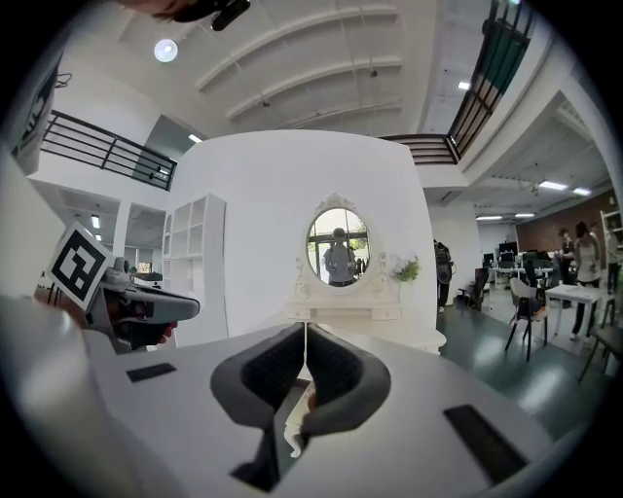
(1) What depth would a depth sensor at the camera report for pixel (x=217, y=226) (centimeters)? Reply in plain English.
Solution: That's 138.2 centimetres.
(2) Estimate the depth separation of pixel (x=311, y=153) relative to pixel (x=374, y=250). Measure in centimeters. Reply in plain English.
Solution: 23.3 centimetres.
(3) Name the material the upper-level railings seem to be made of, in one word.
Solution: Metal
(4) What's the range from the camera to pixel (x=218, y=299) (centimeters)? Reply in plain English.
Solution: 131.4 centimetres, roughly.
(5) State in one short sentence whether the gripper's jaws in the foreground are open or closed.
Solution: The jaws are closed, with their tips together.
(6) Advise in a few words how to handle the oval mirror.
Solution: Gently, avoiding knocks to the glass.
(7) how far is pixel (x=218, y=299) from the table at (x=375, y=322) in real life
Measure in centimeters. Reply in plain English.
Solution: Around 140.5 centimetres.
